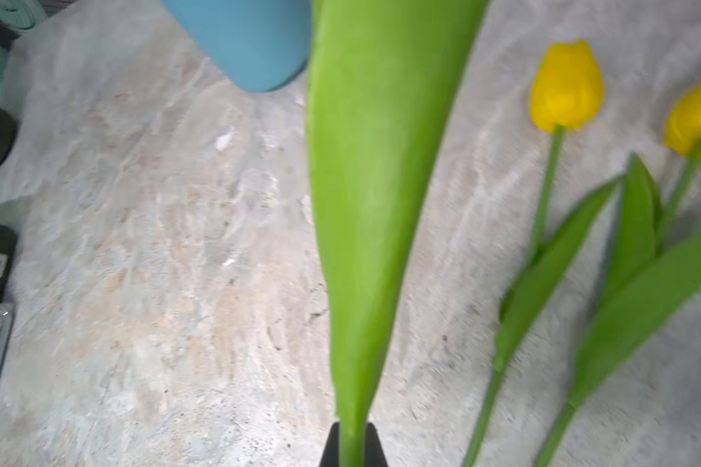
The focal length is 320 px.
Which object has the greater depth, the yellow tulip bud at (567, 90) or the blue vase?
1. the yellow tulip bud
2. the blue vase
2
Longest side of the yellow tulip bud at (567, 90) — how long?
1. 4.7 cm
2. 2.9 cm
1
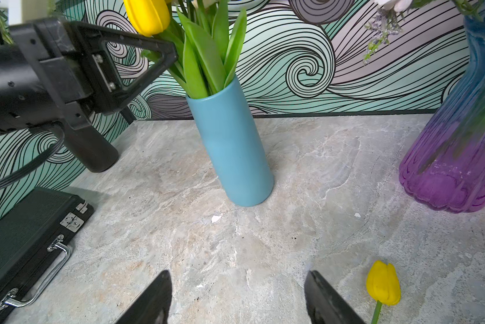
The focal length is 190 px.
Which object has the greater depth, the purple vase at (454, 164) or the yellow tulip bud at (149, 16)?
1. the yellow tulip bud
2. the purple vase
2
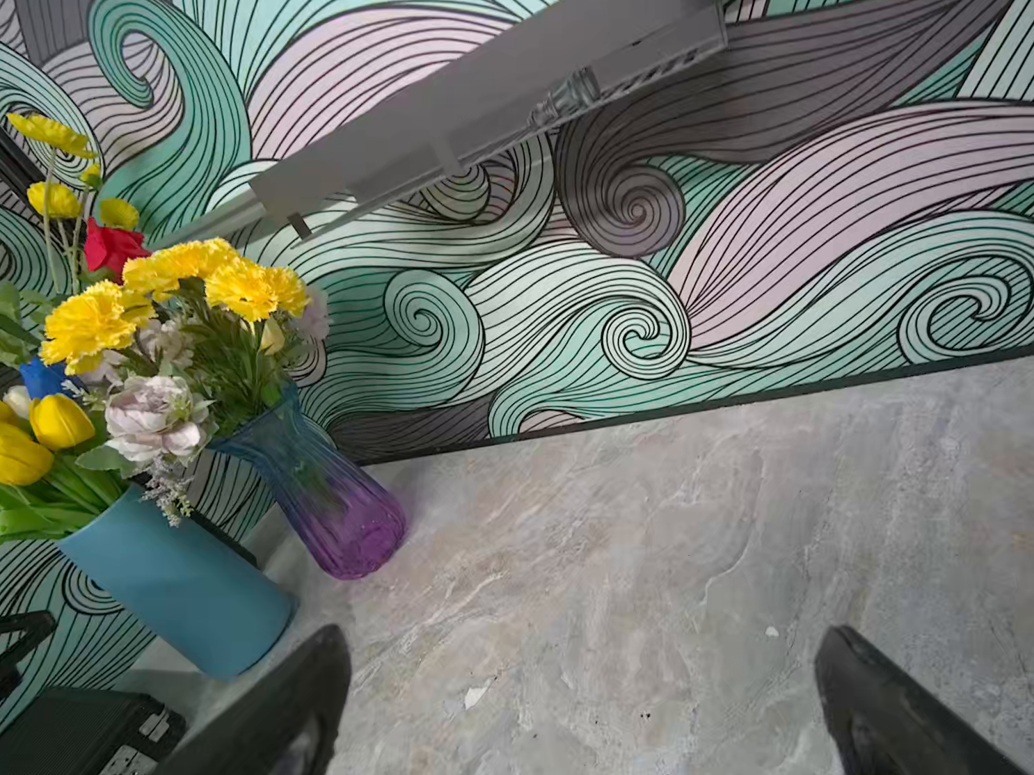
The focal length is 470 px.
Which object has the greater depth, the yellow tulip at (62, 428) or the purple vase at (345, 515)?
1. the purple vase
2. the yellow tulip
1
